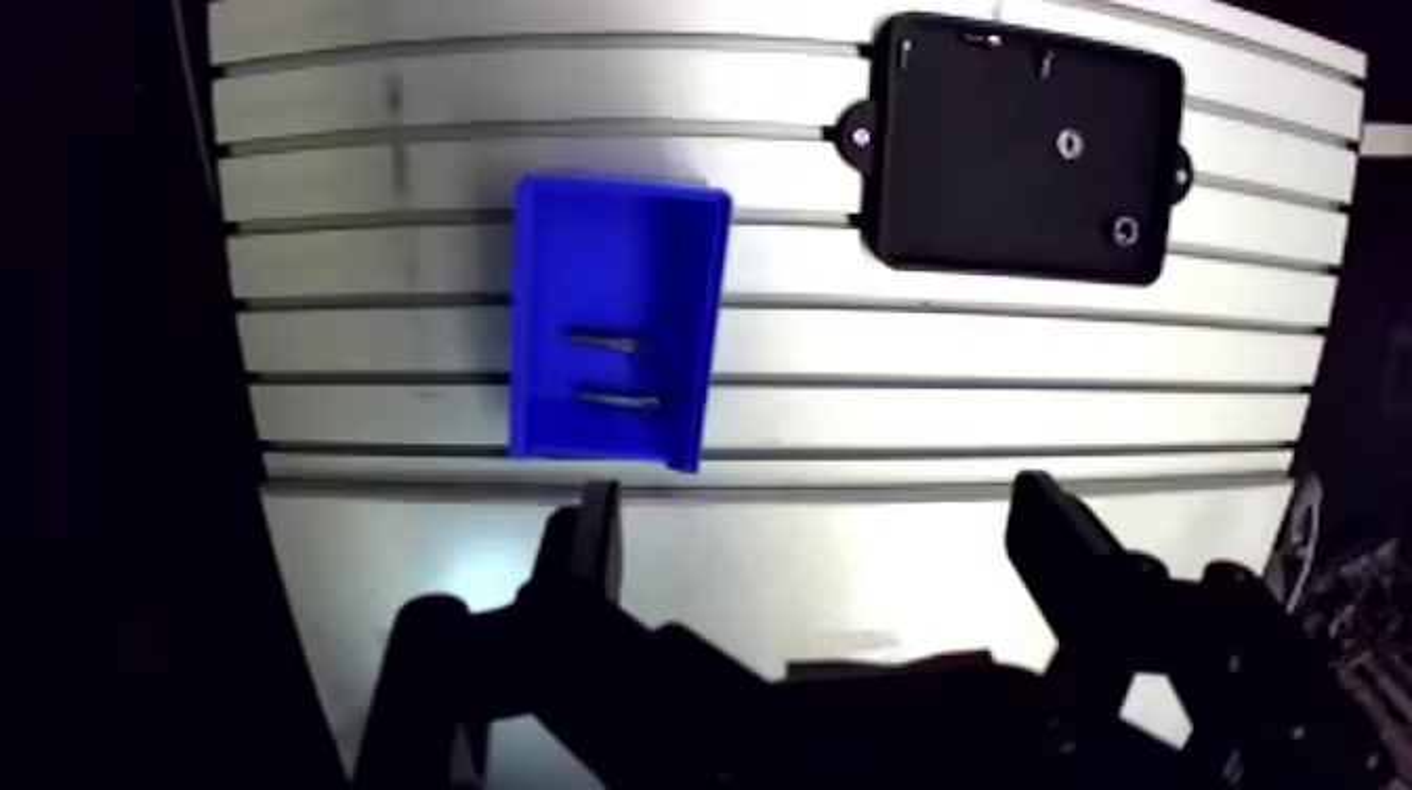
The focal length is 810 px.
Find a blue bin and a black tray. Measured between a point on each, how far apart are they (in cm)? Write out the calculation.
Blue bin: at (620, 240), depth ≈ 45.0 cm
Black tray: at (1007, 137), depth ≈ 42.7 cm
Difference across the image ≈ 23.4 cm
Depth difference = 45.0 − 42.7 = 2.3 cm
Distance = √(difference across the image² + depth difference²) = √(23.4² + 2.3²) = 23.5 cm
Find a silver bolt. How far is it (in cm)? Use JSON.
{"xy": [1070, 141], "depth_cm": 42.6}
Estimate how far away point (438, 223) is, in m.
0.448
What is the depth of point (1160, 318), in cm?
47.9
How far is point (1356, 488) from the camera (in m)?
1.567
